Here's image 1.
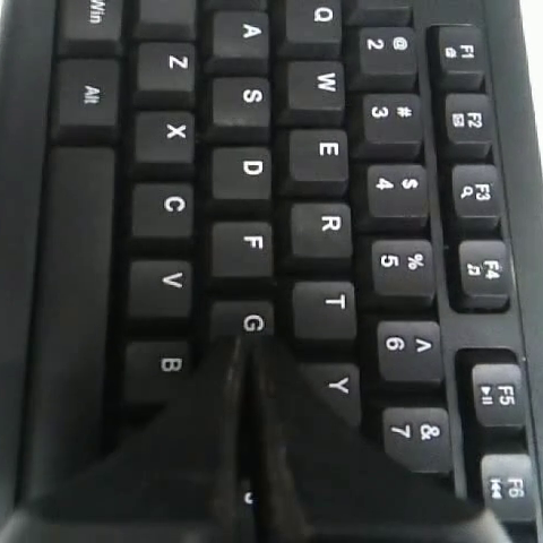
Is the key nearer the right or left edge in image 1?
left
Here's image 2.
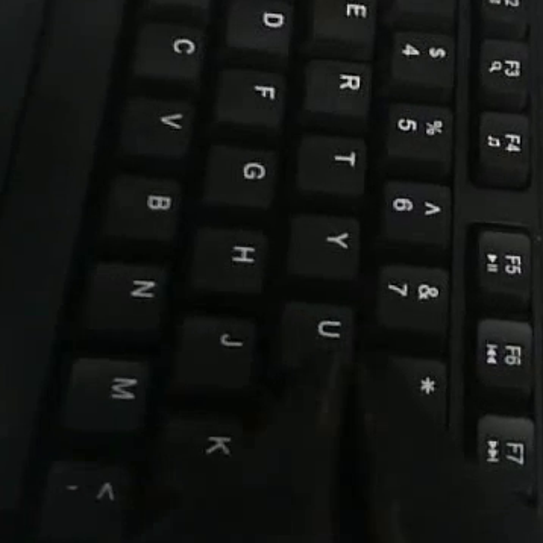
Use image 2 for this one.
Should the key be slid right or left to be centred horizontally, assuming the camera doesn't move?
right
